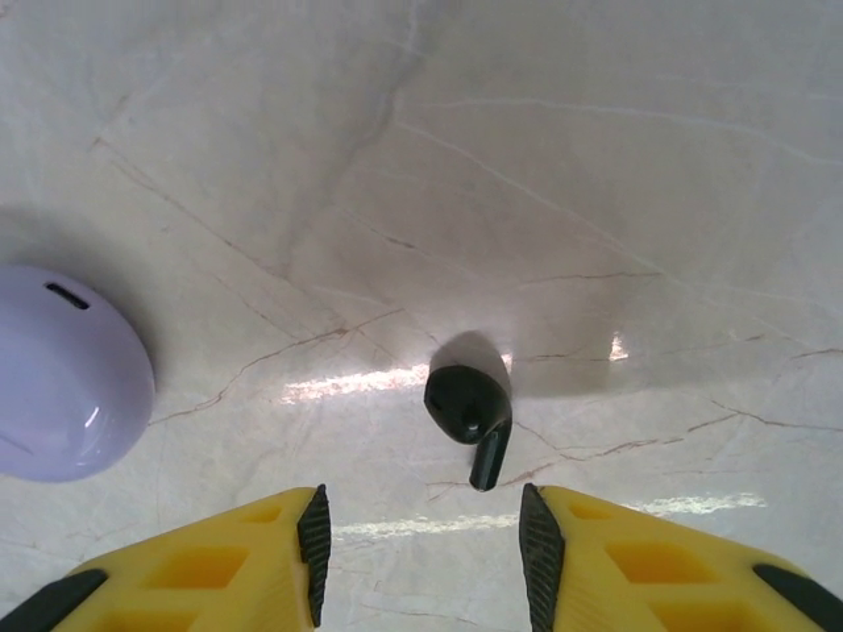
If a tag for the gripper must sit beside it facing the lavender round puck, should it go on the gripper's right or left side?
Left.
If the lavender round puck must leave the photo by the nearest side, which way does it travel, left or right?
Left.
